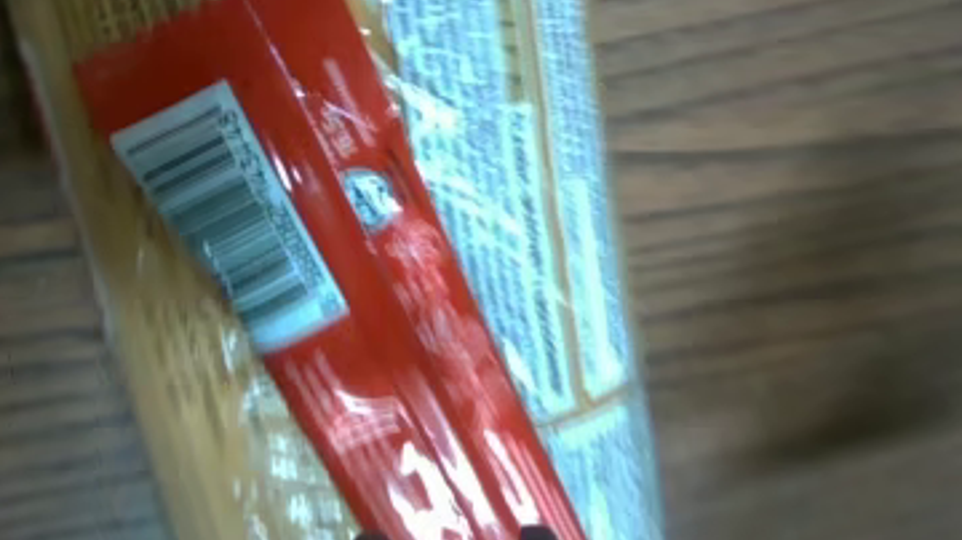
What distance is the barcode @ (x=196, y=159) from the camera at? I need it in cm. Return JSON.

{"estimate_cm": 10.7}

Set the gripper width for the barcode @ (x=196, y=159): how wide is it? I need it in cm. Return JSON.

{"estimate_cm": 1.5}

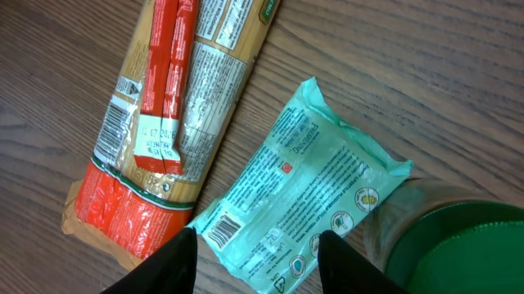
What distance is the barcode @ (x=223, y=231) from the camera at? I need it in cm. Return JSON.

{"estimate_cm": 16.4}

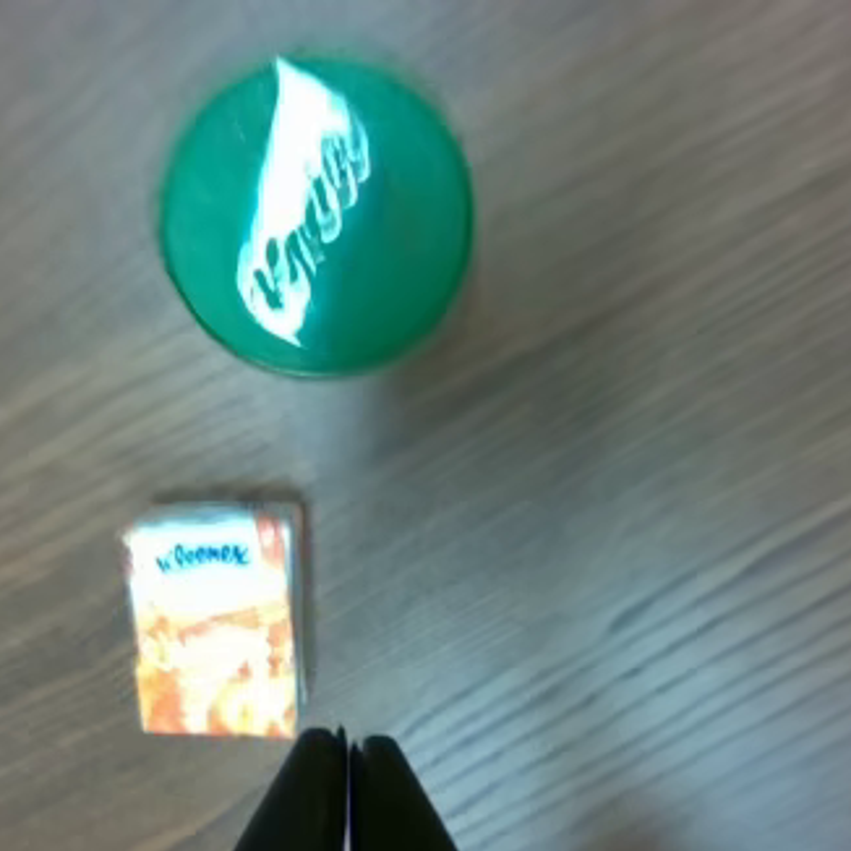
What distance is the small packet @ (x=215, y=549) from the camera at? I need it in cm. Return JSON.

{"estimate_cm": 25.6}

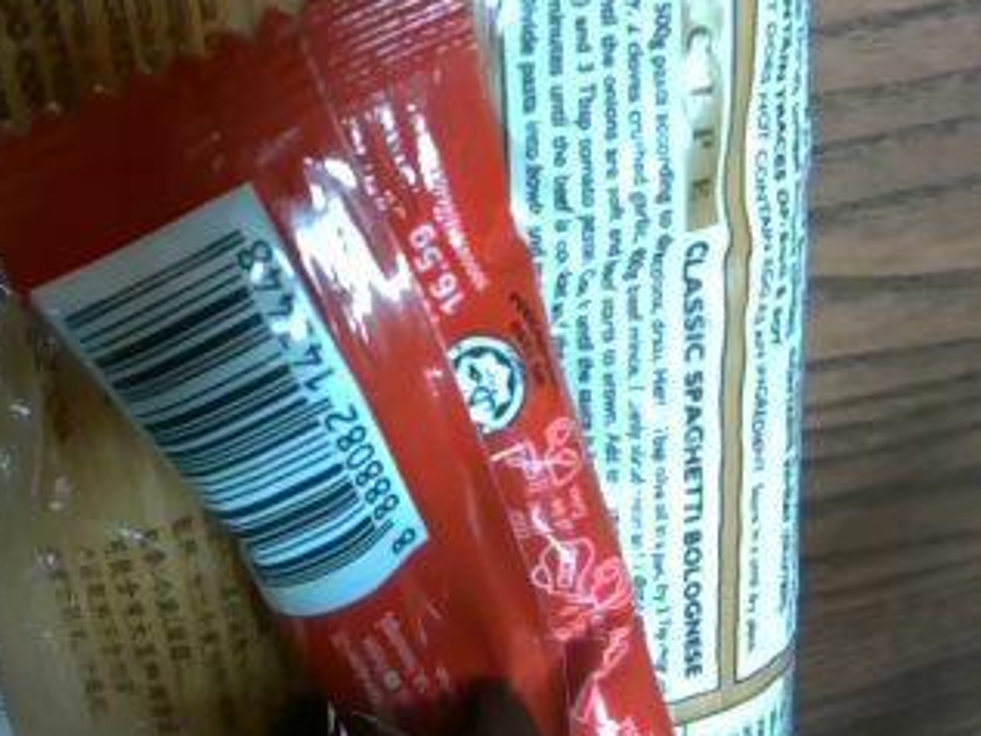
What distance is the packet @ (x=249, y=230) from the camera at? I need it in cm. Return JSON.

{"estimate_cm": 6.6}

